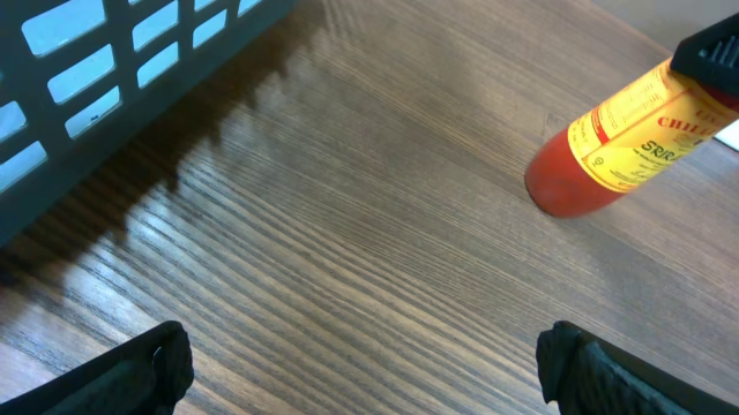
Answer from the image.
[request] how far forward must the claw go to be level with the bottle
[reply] 13.8 centimetres.
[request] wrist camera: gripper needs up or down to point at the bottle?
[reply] Up.
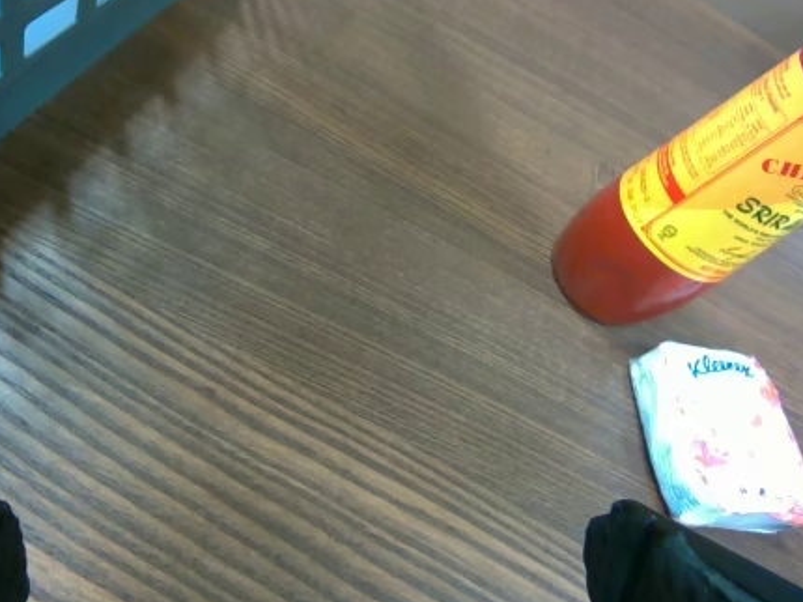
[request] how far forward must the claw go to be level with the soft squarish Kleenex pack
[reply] 11.3 centimetres.
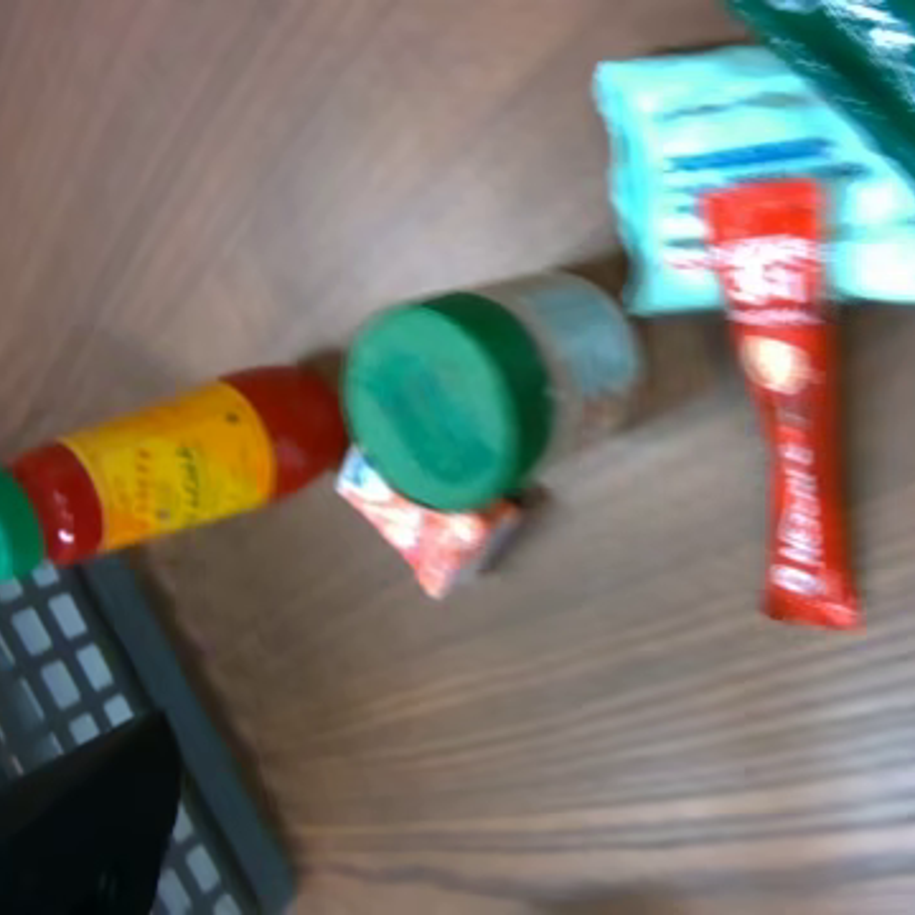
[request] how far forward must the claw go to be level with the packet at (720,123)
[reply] 17.6 centimetres.
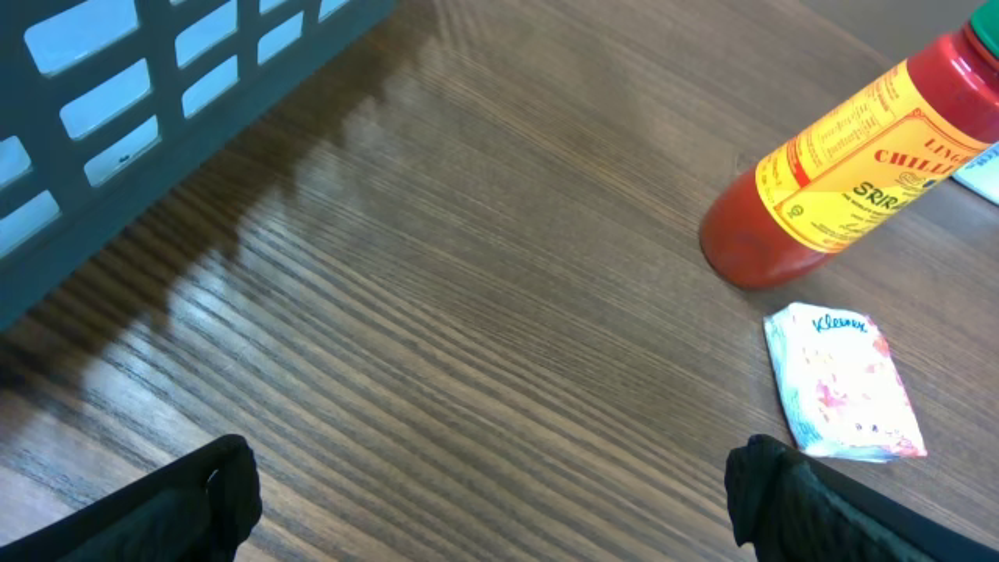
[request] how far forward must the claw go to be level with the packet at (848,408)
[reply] 11.4 centimetres.
